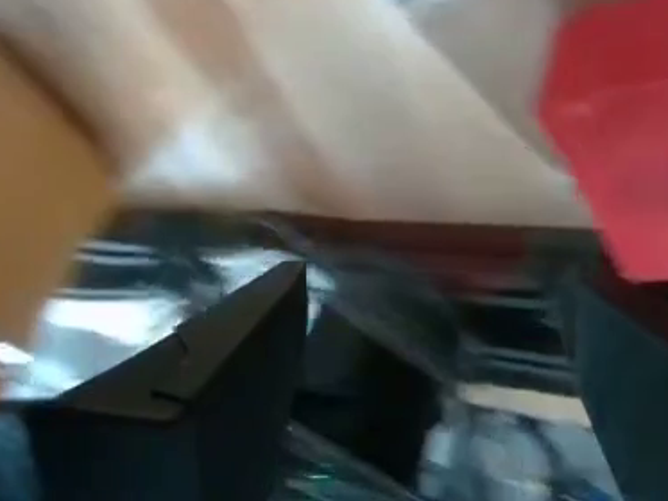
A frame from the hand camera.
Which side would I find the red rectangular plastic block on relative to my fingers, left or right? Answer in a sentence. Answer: That's right.
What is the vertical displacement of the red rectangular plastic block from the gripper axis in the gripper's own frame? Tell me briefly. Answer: 0.028 m up in the tool frame.
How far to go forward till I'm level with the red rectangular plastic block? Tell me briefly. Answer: 0.013 m or so.
